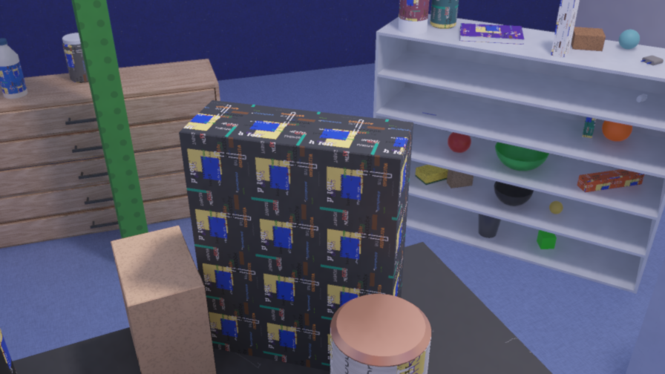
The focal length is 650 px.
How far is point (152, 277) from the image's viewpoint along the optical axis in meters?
0.499

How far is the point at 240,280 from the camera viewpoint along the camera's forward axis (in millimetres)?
517

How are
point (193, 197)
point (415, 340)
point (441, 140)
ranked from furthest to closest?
point (441, 140) > point (193, 197) > point (415, 340)

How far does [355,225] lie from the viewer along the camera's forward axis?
0.461 meters

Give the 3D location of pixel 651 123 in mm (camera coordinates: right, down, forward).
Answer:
(858, -171, 1739)

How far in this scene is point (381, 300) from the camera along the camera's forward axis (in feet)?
1.442

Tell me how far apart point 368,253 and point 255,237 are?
3.44 inches

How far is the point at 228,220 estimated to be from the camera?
1.601ft

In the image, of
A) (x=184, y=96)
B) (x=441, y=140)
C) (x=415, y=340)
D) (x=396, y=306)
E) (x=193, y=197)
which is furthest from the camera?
(x=441, y=140)

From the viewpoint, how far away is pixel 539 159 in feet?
6.836

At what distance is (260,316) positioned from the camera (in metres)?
0.532

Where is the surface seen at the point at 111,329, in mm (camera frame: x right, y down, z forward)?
(-630, 408, 1843)

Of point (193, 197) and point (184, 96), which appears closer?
point (193, 197)

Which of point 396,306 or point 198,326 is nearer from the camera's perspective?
point 396,306

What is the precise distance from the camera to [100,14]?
5.457 ft

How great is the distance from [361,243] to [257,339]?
0.478 feet

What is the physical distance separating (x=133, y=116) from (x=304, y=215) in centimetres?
173.1

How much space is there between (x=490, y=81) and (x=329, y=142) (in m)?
1.652

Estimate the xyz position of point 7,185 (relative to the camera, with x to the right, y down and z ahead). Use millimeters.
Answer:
(-1034, -6, 2057)

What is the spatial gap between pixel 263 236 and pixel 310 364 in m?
0.132

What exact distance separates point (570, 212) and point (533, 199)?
128 mm

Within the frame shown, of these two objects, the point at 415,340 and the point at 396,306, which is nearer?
the point at 415,340

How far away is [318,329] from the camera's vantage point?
0.523 metres
